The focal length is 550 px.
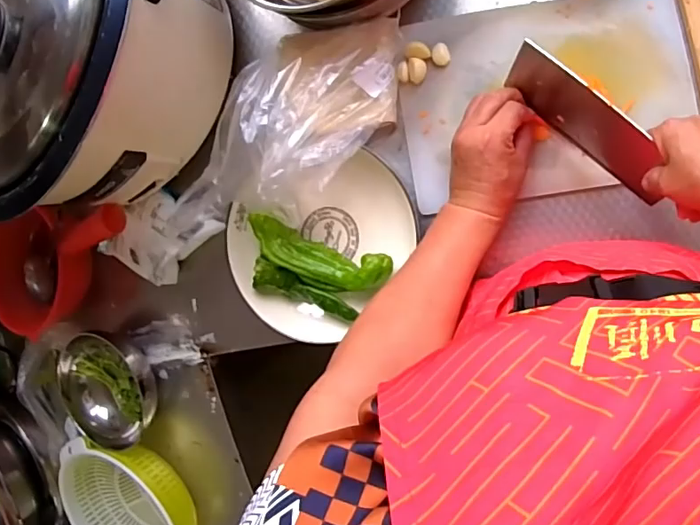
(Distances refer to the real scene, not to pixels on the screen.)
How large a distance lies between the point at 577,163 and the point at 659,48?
15.2 cm

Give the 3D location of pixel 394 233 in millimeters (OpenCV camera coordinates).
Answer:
(43, -28, 530)

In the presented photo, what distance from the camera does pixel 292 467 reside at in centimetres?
22.8

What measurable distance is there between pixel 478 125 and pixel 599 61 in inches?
6.03

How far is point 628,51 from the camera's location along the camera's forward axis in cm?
45.6

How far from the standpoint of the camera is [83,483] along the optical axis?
699 mm

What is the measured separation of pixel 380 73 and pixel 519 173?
0.162 metres

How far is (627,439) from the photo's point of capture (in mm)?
169

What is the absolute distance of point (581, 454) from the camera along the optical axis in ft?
0.571

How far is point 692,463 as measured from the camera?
12.4cm

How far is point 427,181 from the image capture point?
53.5 cm

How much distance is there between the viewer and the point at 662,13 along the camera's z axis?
1.459ft

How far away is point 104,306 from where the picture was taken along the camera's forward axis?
0.668 meters

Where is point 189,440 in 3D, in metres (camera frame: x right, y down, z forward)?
(-0.220, 0.224, 0.673)

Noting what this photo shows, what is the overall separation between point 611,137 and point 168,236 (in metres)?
0.484

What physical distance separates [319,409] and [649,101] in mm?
412

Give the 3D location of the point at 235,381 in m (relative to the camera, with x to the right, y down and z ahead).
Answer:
(-0.237, 0.230, 1.062)
